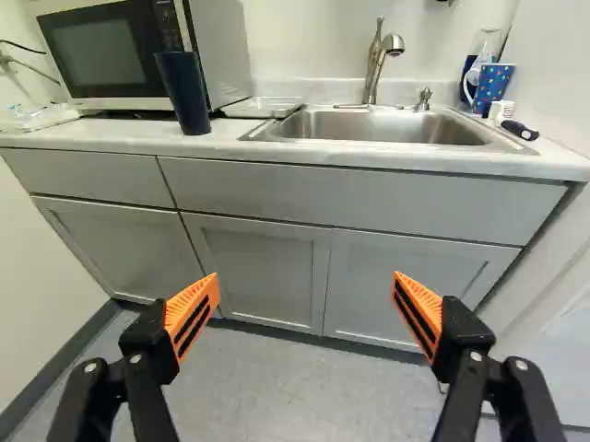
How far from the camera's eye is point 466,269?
58.1cm

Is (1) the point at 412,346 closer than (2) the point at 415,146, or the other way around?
(2) the point at 415,146

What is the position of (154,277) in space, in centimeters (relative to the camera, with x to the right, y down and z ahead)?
(-62.2, 19.9, 91.5)

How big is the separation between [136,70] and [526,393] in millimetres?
935

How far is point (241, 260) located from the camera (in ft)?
2.40

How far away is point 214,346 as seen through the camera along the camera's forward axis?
0.94m

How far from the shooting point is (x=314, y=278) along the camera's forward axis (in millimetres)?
707

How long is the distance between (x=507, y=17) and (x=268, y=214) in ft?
3.38

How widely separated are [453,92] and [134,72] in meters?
1.09

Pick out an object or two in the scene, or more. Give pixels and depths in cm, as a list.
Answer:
- faucet [377,62]: 71.1 cm
- steel sink [378,127]: 82.8 cm
- tall dark cup [185,95]: 49.8 cm
- blue patterned cup [493,89]: 67.1 cm

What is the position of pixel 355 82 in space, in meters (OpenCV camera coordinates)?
(0.208, -0.593, 0.877)

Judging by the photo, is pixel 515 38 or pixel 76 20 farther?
pixel 515 38

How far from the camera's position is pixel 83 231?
80.6cm

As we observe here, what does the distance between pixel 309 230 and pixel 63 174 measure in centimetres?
75.3

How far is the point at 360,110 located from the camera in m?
0.82

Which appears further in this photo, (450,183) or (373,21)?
(373,21)

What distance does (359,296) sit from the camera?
0.72 m

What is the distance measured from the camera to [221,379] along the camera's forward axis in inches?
33.11
